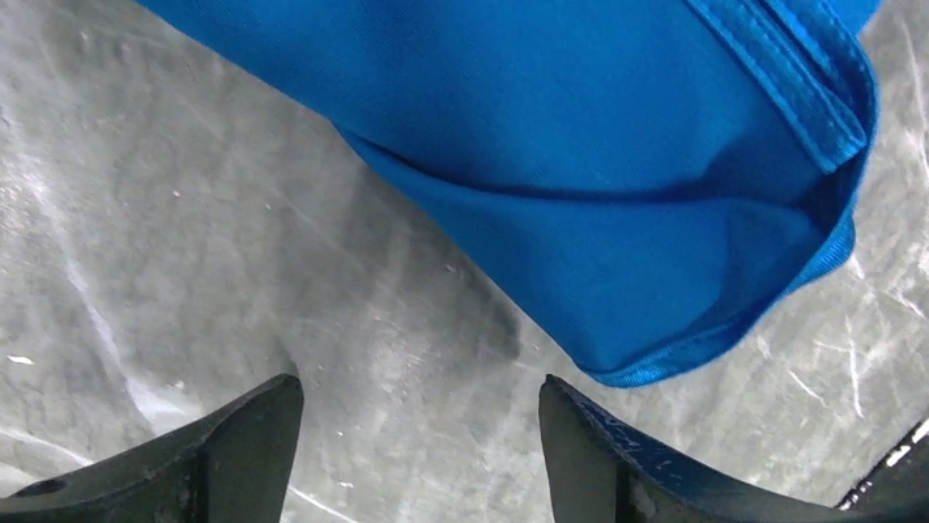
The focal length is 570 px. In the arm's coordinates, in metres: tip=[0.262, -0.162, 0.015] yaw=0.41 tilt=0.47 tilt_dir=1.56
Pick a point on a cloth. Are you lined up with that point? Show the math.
Cloth: at (623, 140)
Spot straight below the gripper: (411, 365)
Offset right in the picture: about 0.046 m
Offset up in the picture: about 0.063 m
Picture right, in the arm's axes = (cos(yaw), sin(yaw)) = (cos(0.41), sin(0.41)) = (0.917, 0.399)
Picture up, in the arm's axes = (-sin(yaw), cos(yaw)) = (-0.399, 0.917)
Move = offset right * picture right + offset up * picture up = 0.046 * (0.917, 0.399) + 0.063 * (-0.399, 0.917) = (0.017, 0.076) m
Goal = tip + move = (0.262, -0.162) + (0.017, 0.076) = (0.279, -0.086) m
Length of the move = sqrt(0.017^2 + 0.076^2) = 0.078 m
Lined up (within 0.02 m)? 0.078 >= 0.02, so no
